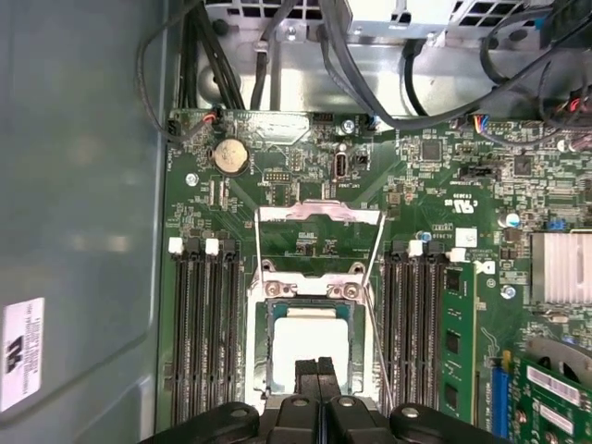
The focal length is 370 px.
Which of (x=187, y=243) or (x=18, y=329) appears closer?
(x=18, y=329)

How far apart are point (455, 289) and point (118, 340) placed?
17.6 cm

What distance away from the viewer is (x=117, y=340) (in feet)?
0.56

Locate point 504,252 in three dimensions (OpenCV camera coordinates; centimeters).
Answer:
(12.9, 1.7, 22.3)

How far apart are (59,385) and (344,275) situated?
0.14 meters

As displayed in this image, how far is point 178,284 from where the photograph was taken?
216mm

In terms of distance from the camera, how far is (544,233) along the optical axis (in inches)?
8.52

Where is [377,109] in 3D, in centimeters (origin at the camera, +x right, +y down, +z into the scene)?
(4.5, -6.2, 19.5)

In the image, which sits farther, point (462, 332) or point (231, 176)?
point (231, 176)

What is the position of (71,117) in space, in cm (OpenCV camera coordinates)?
(-7.7, -3.7, 12.6)

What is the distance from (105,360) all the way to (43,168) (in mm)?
91

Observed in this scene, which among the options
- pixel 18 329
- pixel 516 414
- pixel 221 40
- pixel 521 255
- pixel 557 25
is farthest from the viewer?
pixel 221 40

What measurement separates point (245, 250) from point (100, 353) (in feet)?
0.31

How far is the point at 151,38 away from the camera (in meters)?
0.19

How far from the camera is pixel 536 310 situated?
222mm

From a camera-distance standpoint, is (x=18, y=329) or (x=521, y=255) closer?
(x=18, y=329)

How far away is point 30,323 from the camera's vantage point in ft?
0.36

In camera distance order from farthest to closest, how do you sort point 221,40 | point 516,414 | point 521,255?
point 221,40 > point 521,255 > point 516,414

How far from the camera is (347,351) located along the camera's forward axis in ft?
0.69

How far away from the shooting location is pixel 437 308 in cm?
21.5

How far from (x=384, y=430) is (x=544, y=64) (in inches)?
8.74

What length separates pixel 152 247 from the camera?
21.1 centimetres

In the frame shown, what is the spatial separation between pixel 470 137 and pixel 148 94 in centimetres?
19.1
